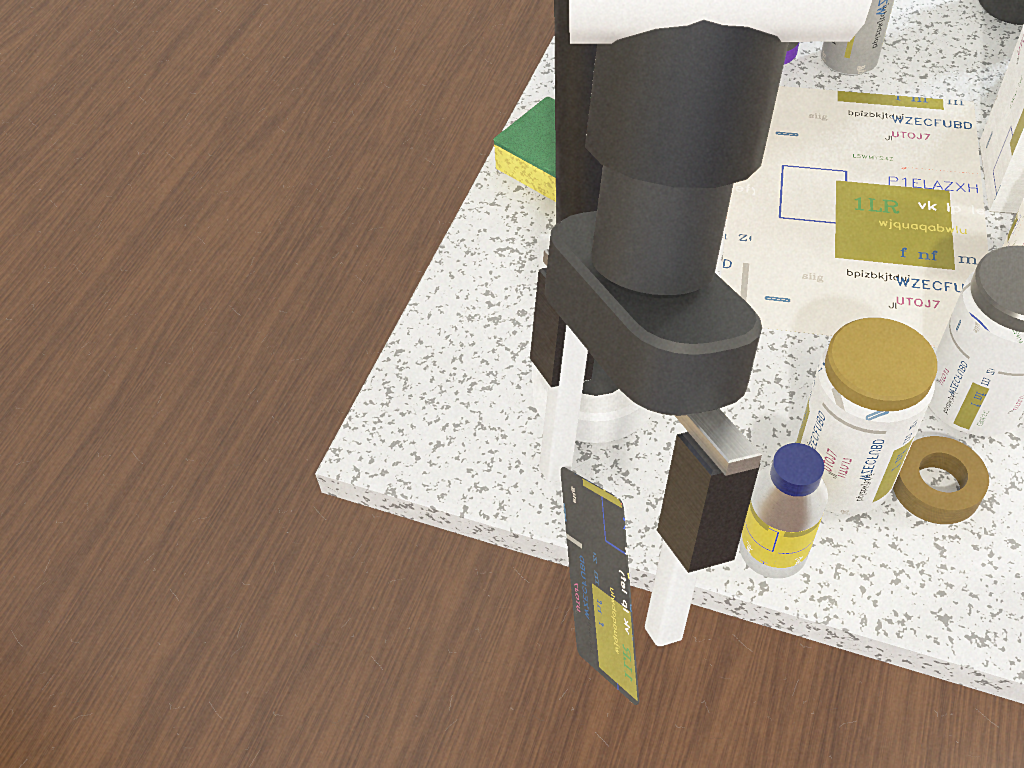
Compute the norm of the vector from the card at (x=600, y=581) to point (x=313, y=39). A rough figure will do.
~1.87 m
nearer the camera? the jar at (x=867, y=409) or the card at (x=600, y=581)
That's the card.
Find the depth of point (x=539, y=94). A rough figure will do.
1.04 m from the camera.
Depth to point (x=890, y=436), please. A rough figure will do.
Roughly 0.67 m from the viewpoint.
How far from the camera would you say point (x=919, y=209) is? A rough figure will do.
Point (x=919, y=209) sits about 0.93 m away.
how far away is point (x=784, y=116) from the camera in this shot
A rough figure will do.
1.00 m, roughly.
